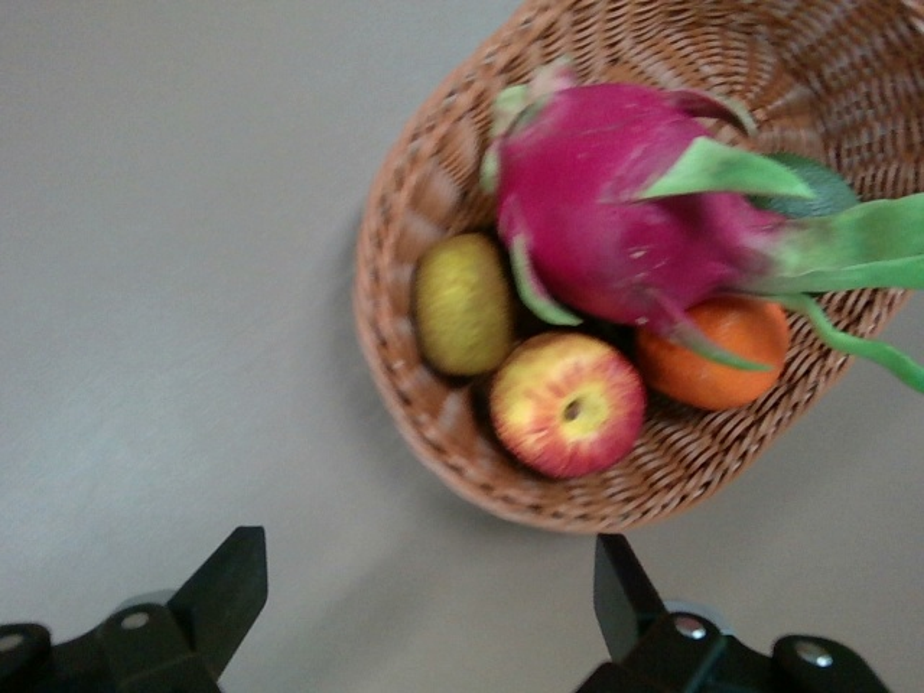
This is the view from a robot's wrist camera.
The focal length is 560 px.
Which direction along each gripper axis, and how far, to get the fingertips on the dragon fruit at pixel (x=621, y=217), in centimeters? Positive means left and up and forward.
[-7.2, 11.0, 6.7]
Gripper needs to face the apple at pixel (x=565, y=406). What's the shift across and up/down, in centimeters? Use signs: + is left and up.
[-5.6, 2.9]
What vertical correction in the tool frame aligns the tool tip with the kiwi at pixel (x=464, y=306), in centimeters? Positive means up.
7.5
